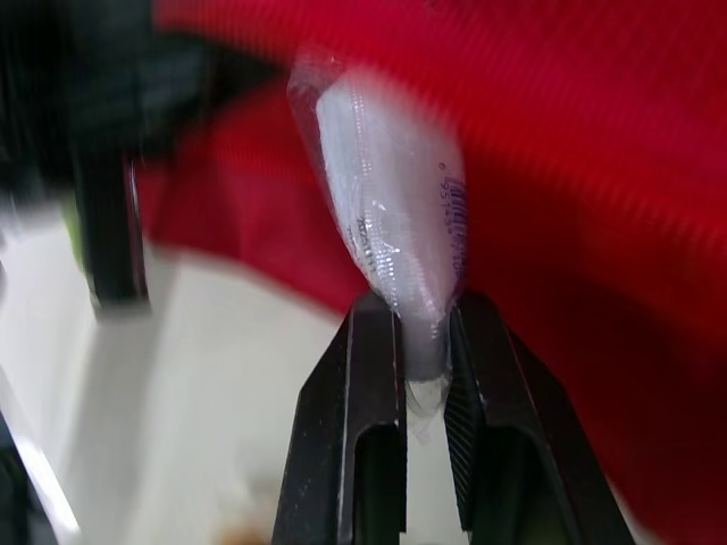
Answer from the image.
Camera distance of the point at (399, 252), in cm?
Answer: Close to 7.5 centimetres.
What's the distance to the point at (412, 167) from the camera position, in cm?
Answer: Its depth is about 7.7 centimetres.
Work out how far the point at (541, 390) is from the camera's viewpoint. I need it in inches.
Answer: It's roughly 2.5 inches from the lens.
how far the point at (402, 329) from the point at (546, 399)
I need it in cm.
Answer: I'd say 2.4 centimetres.
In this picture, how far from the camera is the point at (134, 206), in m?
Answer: Somewhere near 0.122 metres.
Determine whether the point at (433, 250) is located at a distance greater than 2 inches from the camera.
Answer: yes
